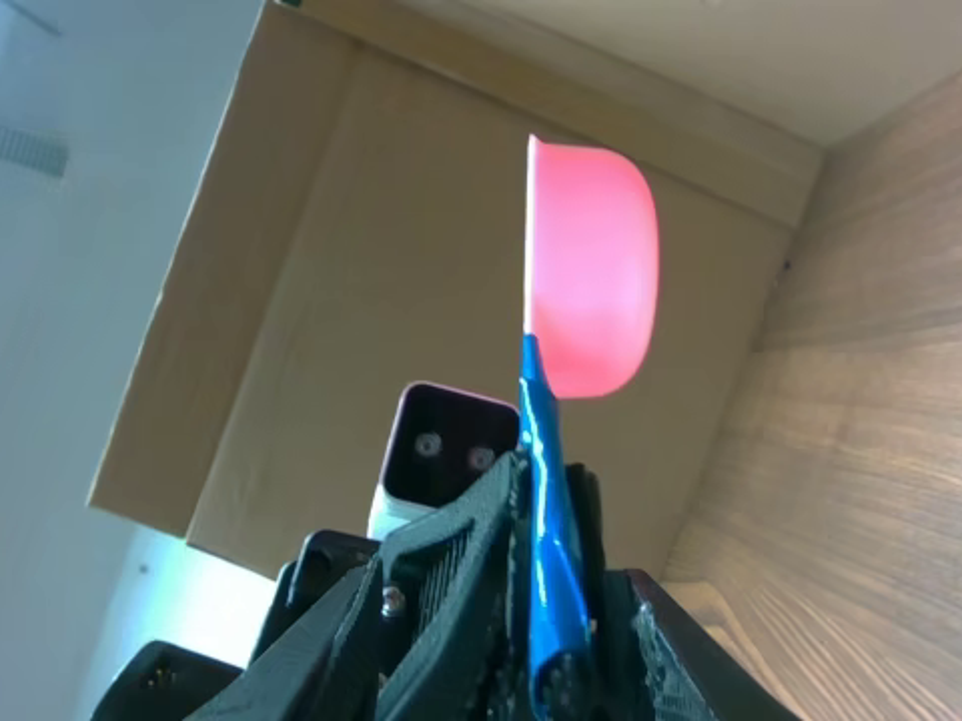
Where is the pink scoop at (594, 227) left-right relative to the gripper fingers, and how far? (in centimetres) Tell me briefly. 2.1 cm right.
What distance separates the pink scoop at (594, 227) from the camera? (in centimetres) Tell me briefly. It's 14.6 cm away.
